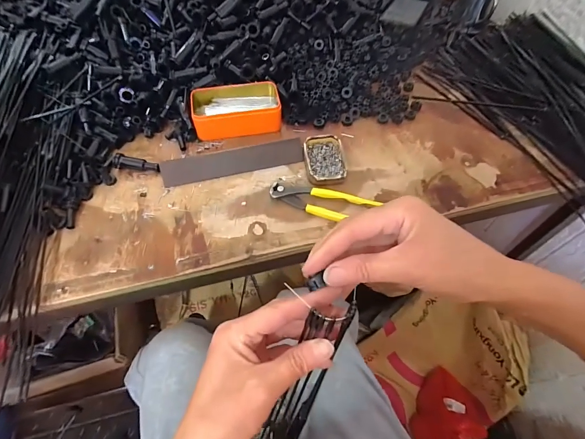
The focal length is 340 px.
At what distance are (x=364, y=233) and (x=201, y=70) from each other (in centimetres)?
45.6

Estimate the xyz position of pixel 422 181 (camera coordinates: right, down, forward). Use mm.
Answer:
(198, -57, 512)

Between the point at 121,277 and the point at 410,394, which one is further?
the point at 410,394

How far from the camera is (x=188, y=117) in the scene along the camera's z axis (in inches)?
21.26

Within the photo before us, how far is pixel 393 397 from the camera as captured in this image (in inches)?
39.24

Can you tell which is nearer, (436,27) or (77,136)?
(77,136)

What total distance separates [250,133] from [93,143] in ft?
0.808

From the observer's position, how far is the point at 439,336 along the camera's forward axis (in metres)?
0.990

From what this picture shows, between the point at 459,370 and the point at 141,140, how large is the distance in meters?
1.003

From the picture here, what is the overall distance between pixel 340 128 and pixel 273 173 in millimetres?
152

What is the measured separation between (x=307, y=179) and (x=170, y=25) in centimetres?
40.0

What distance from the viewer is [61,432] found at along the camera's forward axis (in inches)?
37.67

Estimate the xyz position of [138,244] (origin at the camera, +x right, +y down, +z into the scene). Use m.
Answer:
(-0.208, 0.033, 0.454)

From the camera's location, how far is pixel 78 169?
500mm

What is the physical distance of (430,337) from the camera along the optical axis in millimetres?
1010

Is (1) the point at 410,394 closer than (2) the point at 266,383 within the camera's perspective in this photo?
No

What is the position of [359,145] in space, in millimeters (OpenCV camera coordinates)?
(111, -123, 556)

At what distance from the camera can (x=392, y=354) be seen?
3.390 feet

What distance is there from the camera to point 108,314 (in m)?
0.924

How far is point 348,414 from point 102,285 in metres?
0.344

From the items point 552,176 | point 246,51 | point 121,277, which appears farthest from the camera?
point 246,51

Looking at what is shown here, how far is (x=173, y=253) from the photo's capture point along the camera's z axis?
1.468ft

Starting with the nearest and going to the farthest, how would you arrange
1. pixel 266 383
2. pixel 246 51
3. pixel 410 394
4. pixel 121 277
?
pixel 266 383
pixel 121 277
pixel 246 51
pixel 410 394
